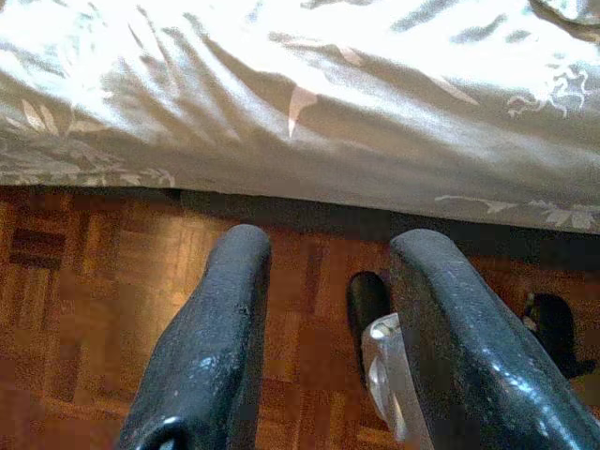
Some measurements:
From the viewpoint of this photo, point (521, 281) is 0.686 m away.
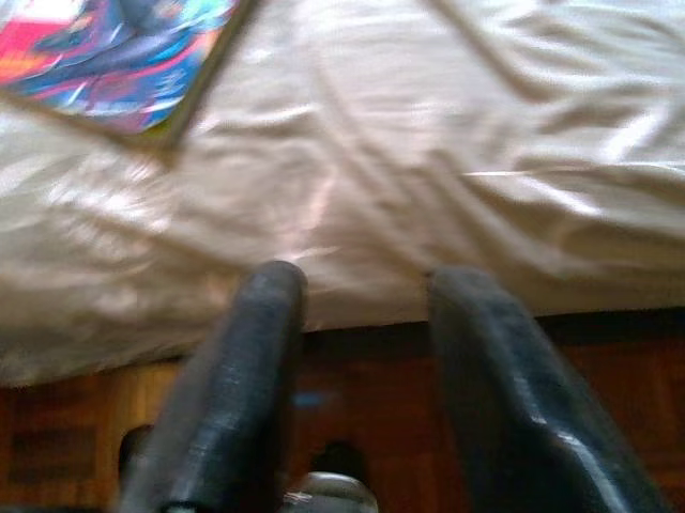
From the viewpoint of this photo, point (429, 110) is 0.286 m away.
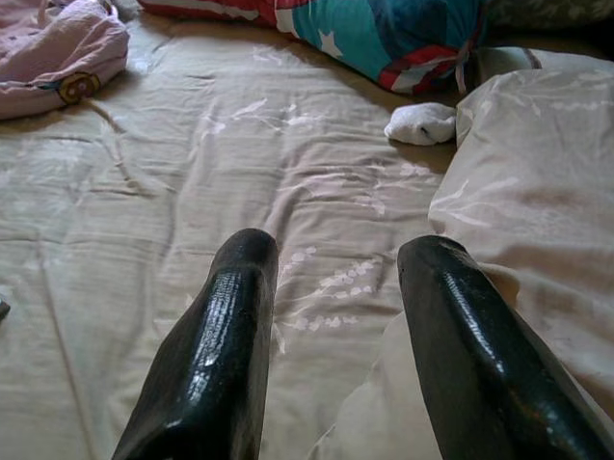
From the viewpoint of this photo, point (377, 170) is 0.565 m away.
